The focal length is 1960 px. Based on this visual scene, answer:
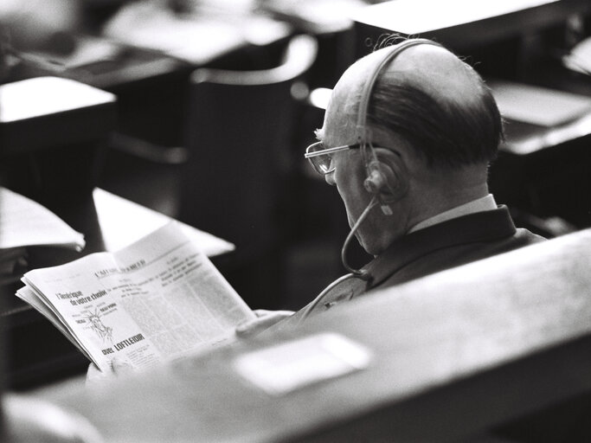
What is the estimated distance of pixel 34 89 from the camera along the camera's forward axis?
472 centimetres

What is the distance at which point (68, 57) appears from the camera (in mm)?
7491

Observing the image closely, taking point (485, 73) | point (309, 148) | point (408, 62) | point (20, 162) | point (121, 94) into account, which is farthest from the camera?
point (121, 94)

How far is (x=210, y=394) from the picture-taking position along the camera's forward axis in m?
1.39

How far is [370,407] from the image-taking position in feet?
4.48

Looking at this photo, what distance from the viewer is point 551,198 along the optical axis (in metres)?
5.38

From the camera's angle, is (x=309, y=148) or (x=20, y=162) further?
(x=20, y=162)

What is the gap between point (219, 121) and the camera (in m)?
5.55

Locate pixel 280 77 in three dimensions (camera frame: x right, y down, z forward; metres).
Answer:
(-0.04, -0.42, 5.68)

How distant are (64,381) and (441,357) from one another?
322cm

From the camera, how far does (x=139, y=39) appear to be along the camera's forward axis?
28.0ft

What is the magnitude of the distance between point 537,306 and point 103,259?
1.81 m

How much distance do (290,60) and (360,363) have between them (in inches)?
185

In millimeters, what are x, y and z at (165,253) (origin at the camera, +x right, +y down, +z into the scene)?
(-234, 57, 3523)

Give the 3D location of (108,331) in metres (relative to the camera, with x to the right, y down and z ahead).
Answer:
(-0.30, 0.17, 3.10)

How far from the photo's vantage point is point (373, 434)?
4.55 ft

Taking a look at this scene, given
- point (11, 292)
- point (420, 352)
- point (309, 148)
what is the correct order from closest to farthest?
point (420, 352)
point (309, 148)
point (11, 292)

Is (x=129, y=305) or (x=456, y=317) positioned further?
(x=129, y=305)

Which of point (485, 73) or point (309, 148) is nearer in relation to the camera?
point (309, 148)

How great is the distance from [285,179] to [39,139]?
3.01m

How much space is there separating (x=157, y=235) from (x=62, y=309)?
1.75 ft

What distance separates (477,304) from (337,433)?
1.16ft

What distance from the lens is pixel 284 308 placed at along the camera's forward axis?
687cm
